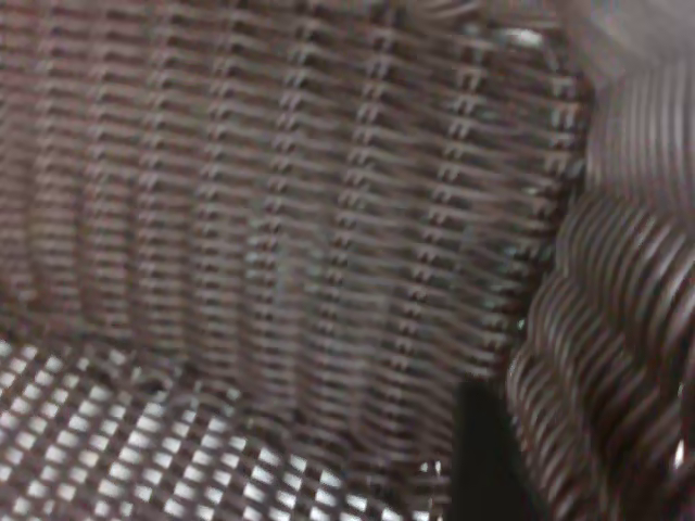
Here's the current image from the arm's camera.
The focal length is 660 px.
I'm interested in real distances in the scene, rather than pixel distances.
(1) Distance of the spot at pixel (386,41) relative to the spot at pixel (340,344)?
Solution: 9.4cm
(2) Is the camera more than 29cm away from the spot at pixel (418,42)? Answer yes or no.
Solution: no
(3) Between the spot at pixel (465,115) and the spot at pixel (418,42), what's the distance?
Solution: 2.3cm
(4) Compute the norm of the vector from the spot at pixel (382,289) to the spot at pixel (294,43).
Solution: 7.6cm
(5) Where along the depth axis is the spot at pixel (484,249), counting from the camera?
Solution: 18.6cm
